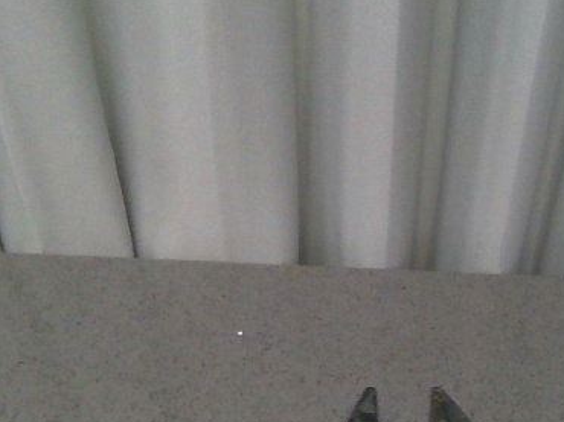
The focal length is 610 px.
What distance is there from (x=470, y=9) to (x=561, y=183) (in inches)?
8.09

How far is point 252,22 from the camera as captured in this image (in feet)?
1.737

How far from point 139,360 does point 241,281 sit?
0.467 ft

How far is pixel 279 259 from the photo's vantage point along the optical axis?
64.7 cm

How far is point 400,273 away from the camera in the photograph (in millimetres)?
634

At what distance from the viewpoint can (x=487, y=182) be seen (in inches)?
23.35

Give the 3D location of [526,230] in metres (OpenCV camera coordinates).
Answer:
(0.259, 0.020, 0.622)

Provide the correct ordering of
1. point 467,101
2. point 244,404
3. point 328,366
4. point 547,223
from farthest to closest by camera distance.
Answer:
1. point 547,223
2. point 467,101
3. point 328,366
4. point 244,404

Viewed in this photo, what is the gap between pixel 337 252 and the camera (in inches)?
25.64

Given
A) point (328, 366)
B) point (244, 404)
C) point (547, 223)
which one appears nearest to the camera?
point (244, 404)

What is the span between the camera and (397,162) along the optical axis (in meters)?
0.585

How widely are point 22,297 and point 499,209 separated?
0.483 meters

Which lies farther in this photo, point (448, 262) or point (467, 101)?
point (448, 262)

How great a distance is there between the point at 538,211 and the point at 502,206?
0.051 m

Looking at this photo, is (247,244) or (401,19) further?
(247,244)

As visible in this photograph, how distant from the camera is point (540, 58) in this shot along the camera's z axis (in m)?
0.524

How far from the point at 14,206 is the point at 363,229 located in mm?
364

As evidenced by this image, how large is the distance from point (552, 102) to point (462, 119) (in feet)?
0.273

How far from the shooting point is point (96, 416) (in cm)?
47.0

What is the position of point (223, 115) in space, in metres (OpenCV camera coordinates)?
(-0.052, -0.086, 0.567)

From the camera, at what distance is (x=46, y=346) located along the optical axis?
1.798ft

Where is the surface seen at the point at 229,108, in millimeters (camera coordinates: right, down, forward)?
(-46, -91, 564)

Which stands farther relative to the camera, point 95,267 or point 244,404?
point 95,267
